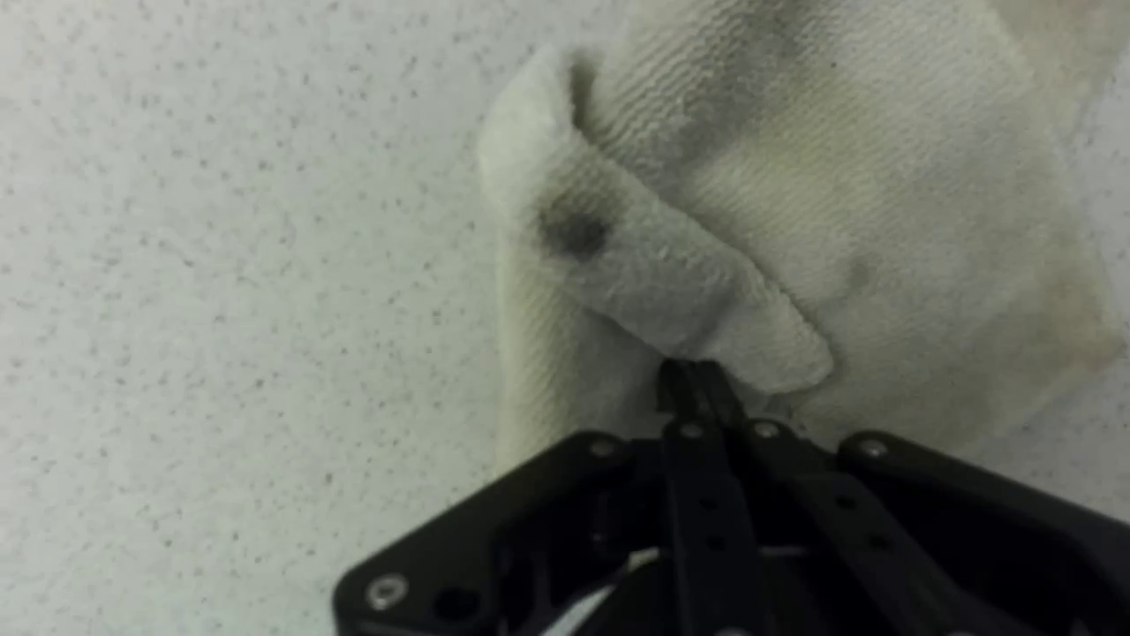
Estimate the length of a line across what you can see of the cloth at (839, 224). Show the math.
Real span ≈ 14.5 cm
Edges: (498, 237), (1079, 216)
Span in the image = √((1079 - 498)² + (237 - 216)²) = 581 px
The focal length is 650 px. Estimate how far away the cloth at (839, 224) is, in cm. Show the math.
Distance = focal length × real span / span in the image = 650 × 14.5 / 581 = 16.2 cm
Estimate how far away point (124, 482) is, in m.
0.189
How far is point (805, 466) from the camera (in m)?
0.114
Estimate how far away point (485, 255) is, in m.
0.169
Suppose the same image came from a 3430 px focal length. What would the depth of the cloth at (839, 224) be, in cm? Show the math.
Distance = focal length × real span / span in the image = 3430 × 14.5 / 581 = 85.6 cm
